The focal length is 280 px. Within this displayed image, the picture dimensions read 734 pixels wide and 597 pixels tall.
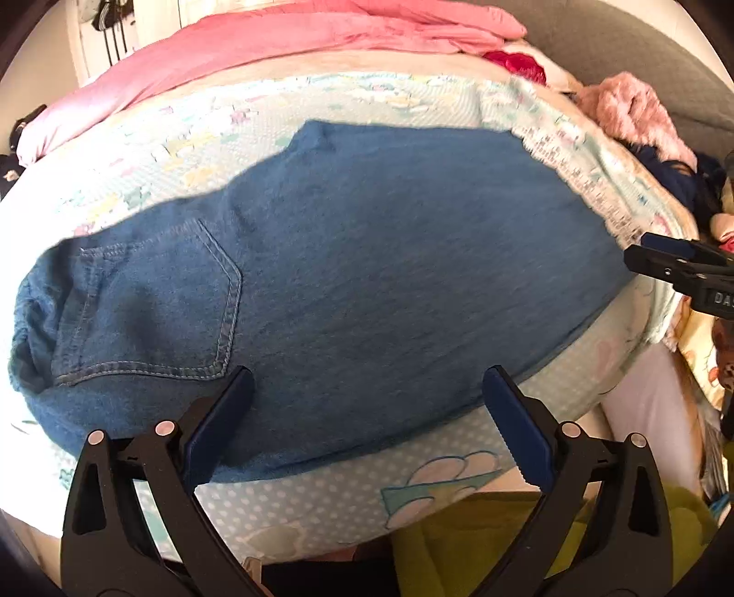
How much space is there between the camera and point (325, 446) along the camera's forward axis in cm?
10.3

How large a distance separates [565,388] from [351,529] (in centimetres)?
14.5

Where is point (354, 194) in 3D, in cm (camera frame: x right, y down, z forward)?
(-0.8, -6.2, 17.2)

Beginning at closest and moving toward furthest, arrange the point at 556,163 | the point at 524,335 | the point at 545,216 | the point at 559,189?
the point at 524,335 → the point at 545,216 → the point at 559,189 → the point at 556,163

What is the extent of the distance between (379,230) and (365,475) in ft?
0.42

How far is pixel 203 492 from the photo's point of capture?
9.1cm

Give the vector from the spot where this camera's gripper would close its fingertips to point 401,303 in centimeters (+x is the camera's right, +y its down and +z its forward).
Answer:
(1.7, -3.0, 0.7)

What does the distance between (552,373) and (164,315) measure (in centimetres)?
21.7

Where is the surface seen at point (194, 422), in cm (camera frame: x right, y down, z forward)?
(-5.2, 3.9, 6.8)

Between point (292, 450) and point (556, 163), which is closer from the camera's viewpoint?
point (292, 450)

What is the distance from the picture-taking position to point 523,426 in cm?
7.3

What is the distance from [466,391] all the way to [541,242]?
0.12 m

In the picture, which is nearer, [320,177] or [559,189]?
[320,177]

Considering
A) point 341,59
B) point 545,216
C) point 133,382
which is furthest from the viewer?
point 341,59

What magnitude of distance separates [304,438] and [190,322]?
0.08 meters

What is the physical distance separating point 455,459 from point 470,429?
0.02 meters

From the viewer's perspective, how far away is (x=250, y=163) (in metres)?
0.21

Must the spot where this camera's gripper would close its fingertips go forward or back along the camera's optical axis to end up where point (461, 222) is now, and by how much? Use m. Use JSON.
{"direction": "forward", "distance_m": 0.037}

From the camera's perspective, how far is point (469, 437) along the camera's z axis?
12.0 cm

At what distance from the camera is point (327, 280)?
5.54 inches

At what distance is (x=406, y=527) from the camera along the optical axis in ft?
0.36

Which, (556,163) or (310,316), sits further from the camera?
(556,163)

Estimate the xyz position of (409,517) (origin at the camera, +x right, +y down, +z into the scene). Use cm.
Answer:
(2.2, 11.2, 10.7)

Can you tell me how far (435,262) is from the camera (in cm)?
15.0

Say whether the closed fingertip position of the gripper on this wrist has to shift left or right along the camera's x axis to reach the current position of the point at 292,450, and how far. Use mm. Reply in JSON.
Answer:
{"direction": "left", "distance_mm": 30}

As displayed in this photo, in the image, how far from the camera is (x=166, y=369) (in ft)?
0.35

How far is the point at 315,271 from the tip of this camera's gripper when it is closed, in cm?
5.4
